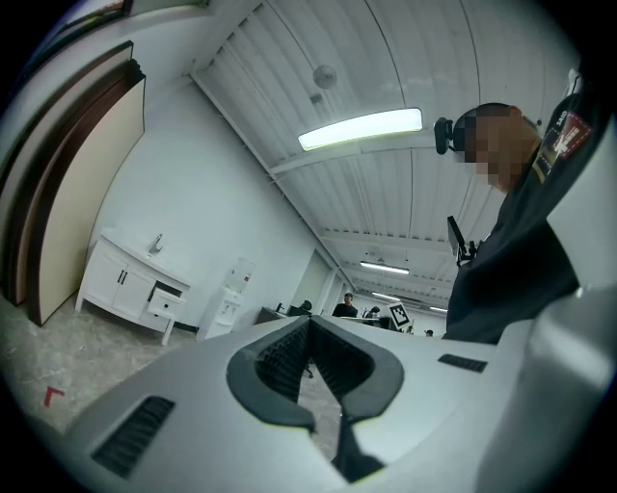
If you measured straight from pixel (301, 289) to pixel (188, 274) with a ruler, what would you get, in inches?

107.8 in or so.

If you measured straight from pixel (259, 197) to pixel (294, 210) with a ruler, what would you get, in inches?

36.4 in or so.

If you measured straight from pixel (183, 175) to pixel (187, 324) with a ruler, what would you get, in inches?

81.4 in or so.

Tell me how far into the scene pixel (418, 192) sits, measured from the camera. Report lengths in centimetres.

Roughly 170.1 cm from the viewpoint.

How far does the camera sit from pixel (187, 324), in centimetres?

Pixel (187, 324) sits about 160.9 cm away.

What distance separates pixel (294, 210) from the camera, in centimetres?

It's 319.3 cm away.

